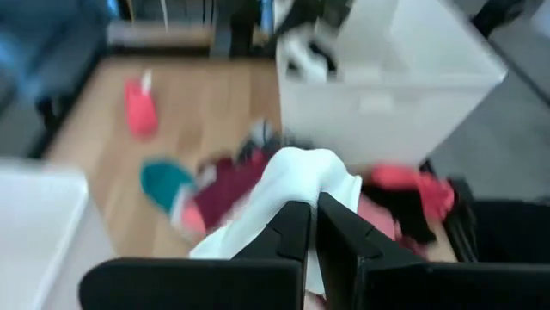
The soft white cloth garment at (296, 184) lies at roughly 9.9 cm from the camera.
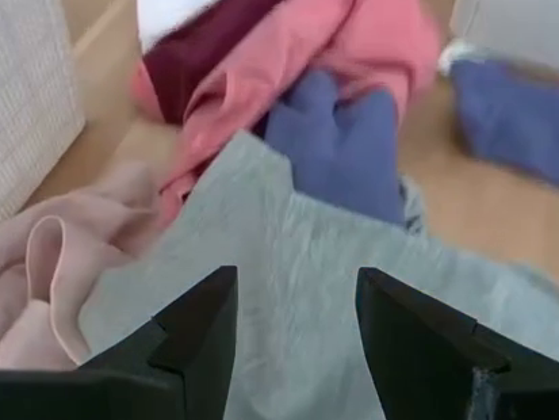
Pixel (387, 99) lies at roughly 22.3 cm from the camera.
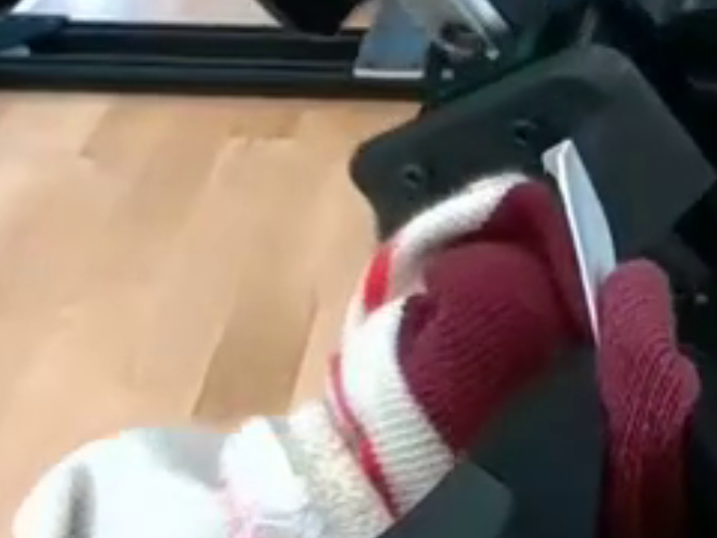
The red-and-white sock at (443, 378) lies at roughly 11.3 cm from the camera.
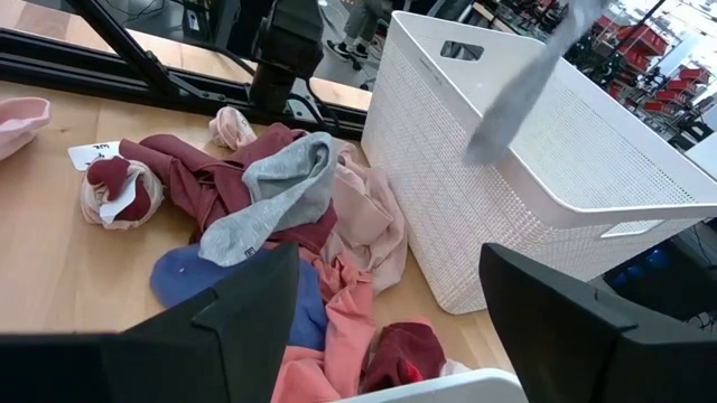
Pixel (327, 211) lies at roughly 36.9 cm from the camera.
